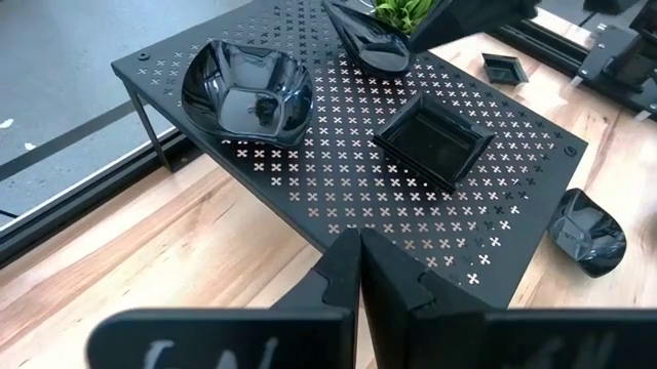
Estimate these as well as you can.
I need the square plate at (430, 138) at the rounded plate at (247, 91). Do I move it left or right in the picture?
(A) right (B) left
(B) left
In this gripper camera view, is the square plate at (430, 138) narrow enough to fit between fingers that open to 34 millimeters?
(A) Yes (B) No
(B) No
